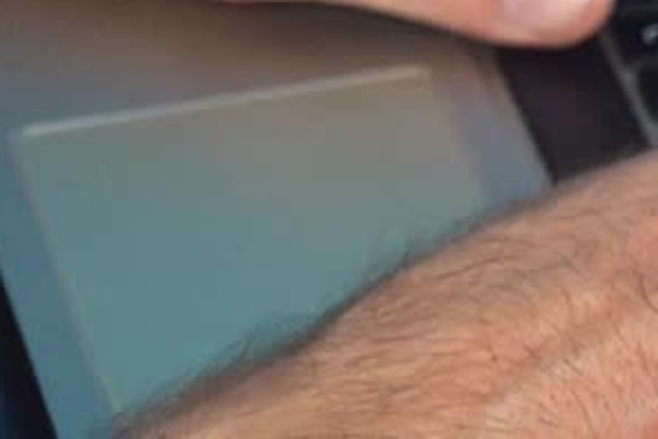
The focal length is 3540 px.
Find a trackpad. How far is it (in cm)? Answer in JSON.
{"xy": [237, 217], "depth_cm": 57.9}
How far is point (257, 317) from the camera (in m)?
0.567
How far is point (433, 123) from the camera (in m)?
0.599
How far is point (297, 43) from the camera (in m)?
0.614
